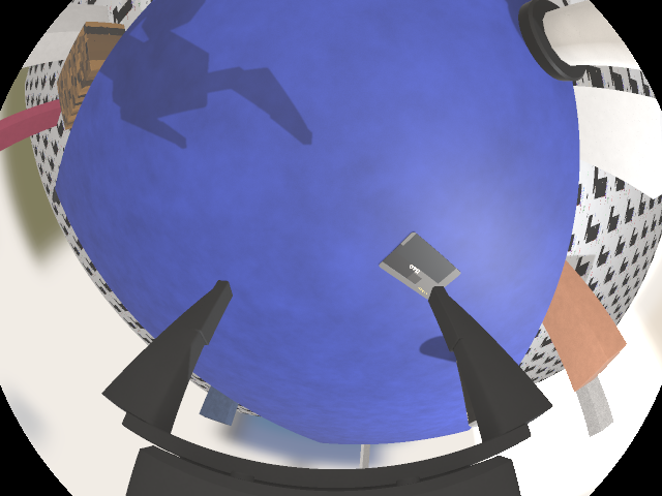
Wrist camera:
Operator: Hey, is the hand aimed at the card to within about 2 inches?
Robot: no
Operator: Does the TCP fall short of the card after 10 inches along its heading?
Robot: no
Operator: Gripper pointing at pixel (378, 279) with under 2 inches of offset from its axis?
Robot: no
